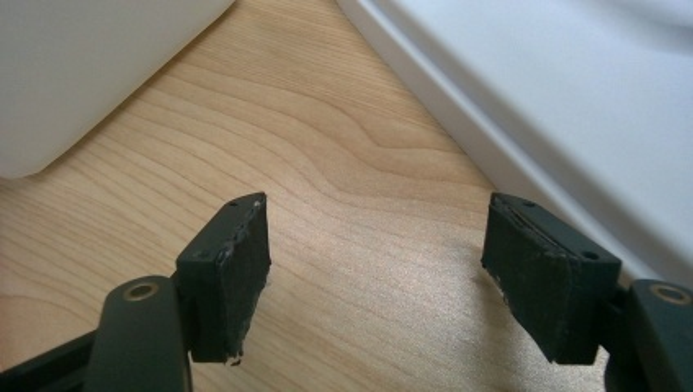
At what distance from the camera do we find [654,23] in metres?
0.117

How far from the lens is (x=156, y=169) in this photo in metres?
0.153

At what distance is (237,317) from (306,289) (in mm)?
44

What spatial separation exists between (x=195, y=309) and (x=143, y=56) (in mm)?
153

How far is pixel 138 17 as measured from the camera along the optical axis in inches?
6.33

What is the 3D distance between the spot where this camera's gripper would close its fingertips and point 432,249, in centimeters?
2.3

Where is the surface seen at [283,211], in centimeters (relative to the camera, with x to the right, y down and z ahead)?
(-2.3, 0.6, 13.3)

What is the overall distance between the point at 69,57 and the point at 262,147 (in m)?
0.086

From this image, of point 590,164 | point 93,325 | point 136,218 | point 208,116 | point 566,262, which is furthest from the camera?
point 208,116

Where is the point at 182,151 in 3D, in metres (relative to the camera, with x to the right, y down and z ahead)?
(-0.072, -0.020, 0.156)

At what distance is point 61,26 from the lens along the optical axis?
0.451 ft

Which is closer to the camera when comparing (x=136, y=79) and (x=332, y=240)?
(x=332, y=240)

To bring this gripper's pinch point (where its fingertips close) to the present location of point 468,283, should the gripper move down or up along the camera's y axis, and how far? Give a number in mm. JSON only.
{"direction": "down", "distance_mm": 21}

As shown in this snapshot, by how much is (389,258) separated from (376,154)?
4.4 cm

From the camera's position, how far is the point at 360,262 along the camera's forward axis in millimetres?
119

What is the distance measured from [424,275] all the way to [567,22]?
103 mm

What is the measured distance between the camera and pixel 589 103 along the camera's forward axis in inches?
4.13

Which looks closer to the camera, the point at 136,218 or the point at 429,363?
the point at 429,363

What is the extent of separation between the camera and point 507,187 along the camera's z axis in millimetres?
120

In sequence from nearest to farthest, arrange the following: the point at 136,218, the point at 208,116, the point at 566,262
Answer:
the point at 566,262, the point at 136,218, the point at 208,116

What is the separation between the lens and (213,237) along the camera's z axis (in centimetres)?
7.4

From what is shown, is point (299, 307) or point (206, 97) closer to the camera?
point (299, 307)

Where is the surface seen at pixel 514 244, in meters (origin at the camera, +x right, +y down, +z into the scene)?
(0.038, 0.011, 0.080)

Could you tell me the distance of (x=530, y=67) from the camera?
11.6 centimetres

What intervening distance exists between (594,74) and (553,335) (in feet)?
0.283

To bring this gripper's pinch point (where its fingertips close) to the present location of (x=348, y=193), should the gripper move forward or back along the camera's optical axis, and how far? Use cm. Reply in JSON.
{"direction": "forward", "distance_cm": 2.1}

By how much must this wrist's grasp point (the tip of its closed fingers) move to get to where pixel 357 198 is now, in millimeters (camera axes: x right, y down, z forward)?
(-5, -5, 19)
